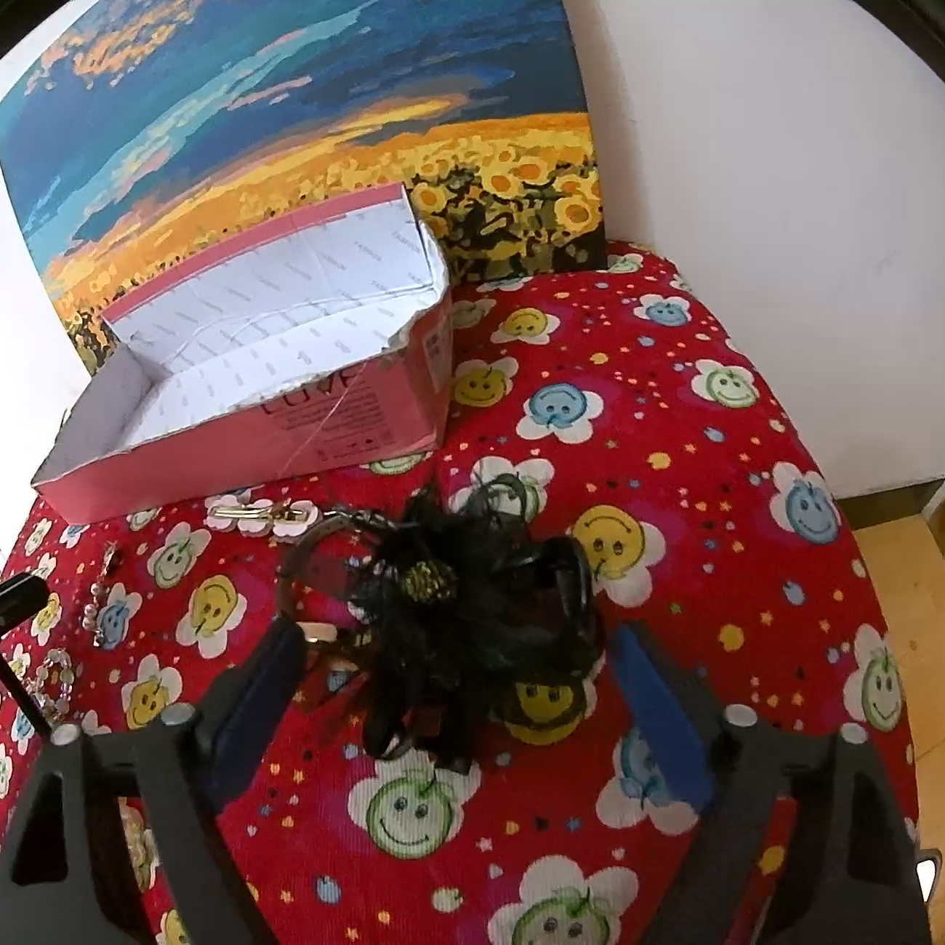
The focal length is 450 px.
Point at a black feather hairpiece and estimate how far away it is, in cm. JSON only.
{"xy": [467, 608], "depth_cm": 10.8}
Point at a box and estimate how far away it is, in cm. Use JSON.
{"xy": [294, 349], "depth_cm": 27.6}
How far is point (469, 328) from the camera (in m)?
0.245
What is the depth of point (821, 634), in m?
0.105
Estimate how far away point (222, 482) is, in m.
0.198
